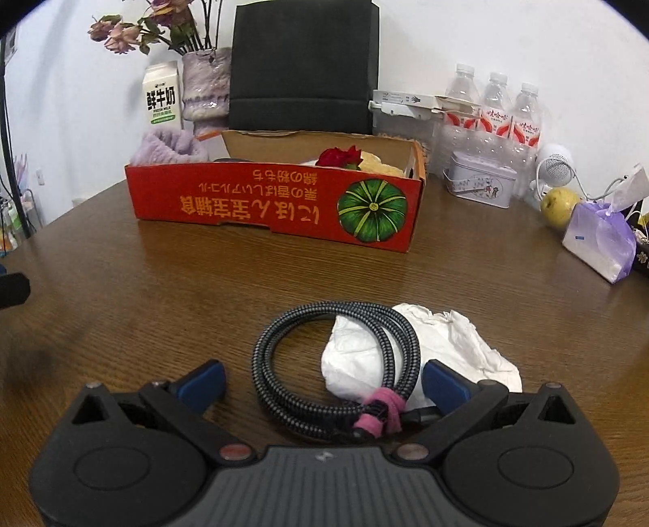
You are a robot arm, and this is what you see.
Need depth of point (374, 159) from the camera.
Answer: 33.3 cm
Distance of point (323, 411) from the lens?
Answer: 11.5 cm
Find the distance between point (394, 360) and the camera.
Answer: 14.6 cm
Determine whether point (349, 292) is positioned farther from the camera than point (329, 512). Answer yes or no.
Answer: yes
